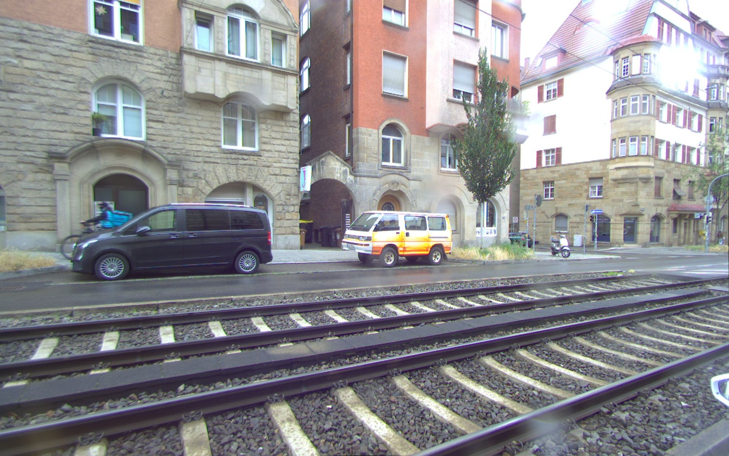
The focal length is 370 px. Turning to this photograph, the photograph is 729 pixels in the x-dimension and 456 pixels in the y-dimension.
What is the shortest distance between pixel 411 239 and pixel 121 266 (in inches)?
352

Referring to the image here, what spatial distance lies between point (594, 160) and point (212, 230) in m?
35.5

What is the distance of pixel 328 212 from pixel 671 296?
15.2 m

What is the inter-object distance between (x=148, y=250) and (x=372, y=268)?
664 cm

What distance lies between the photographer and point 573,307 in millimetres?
6912

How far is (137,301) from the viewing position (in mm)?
9300

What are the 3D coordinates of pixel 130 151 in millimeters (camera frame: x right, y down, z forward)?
(-8297, -2680, 13105)

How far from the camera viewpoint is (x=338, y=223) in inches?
747

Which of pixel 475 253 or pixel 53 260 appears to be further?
pixel 475 253

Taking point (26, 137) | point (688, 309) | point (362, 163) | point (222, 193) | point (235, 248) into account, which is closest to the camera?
point (688, 309)

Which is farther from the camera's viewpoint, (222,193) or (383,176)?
(383,176)

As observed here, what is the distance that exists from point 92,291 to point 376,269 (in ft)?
26.4

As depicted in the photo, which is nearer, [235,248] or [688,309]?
[688,309]

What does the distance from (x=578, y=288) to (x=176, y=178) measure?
13.7 m

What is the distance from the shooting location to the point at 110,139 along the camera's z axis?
12.6 metres

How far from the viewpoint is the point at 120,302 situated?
9130 millimetres

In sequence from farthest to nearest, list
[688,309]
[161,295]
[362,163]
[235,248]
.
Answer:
[362,163] > [235,248] > [161,295] > [688,309]

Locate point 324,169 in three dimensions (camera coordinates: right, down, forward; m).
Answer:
(-1.94, -2.65, 16.91)

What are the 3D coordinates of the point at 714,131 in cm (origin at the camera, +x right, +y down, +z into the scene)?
(2980, -817, 3211)

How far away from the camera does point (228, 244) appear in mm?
10302

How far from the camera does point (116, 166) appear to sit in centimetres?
1299

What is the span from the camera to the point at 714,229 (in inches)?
1531

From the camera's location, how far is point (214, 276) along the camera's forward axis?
9.80m
